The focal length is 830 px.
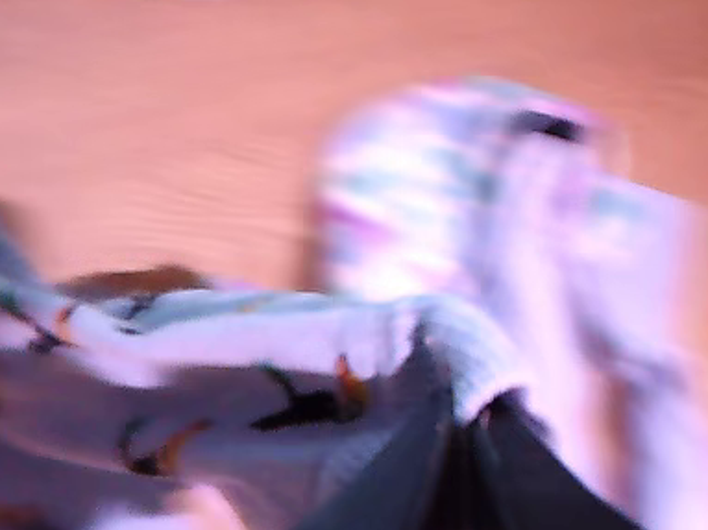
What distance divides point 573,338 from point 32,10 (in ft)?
0.92

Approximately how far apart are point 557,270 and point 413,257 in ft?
0.26

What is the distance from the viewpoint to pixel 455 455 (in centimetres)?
11.4

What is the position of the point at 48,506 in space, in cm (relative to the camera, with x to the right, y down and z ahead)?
(-10.1, 8.0, 29.5)

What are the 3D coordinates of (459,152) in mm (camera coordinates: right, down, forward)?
(50, -54, 393)

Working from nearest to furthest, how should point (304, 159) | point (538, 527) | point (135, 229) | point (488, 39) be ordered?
point (538, 527) → point (135, 229) → point (304, 159) → point (488, 39)

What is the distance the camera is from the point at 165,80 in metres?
0.37

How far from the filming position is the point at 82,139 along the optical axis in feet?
1.15

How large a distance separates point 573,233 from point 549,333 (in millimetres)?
62

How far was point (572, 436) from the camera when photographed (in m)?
0.38

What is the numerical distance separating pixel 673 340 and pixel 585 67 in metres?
0.17

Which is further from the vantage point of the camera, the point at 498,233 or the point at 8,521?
the point at 498,233

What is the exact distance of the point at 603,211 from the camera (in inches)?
17.00

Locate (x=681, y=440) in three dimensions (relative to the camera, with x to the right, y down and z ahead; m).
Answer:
(0.161, 0.086, 0.402)

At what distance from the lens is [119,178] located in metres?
0.35

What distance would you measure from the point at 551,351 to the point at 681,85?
0.799ft

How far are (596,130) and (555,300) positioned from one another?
5.42 inches

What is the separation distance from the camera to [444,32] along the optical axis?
45.0 cm

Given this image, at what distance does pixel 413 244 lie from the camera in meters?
0.37

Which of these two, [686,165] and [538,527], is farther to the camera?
[686,165]

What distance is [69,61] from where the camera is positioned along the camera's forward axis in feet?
1.17

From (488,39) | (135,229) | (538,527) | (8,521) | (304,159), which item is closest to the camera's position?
(538,527)

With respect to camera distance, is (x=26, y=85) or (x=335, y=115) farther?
(x=335, y=115)
